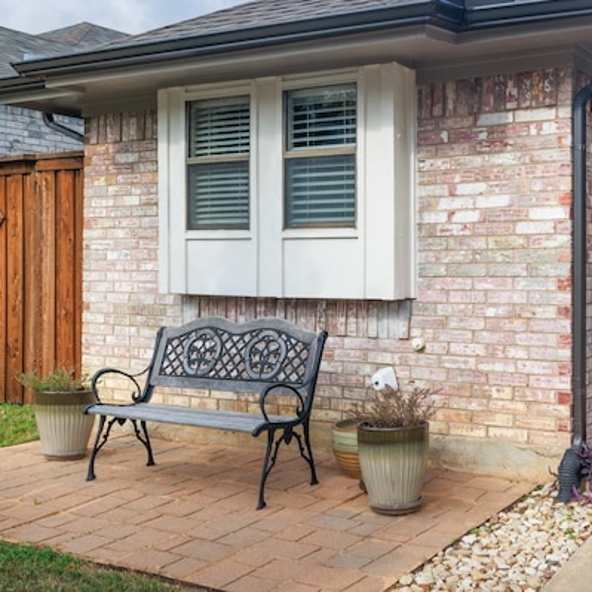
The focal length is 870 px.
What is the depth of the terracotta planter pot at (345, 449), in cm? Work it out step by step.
Endpoints: (347, 419), (350, 477)
Physical span ~ 34.3 cm
Apparent span = sqrt((350 - 347)**2 + (477 - 419)**2) = 58 px
Depth = focal length * physical span / apparent span = 870 * 34.3 / 58 = 514.5 cm
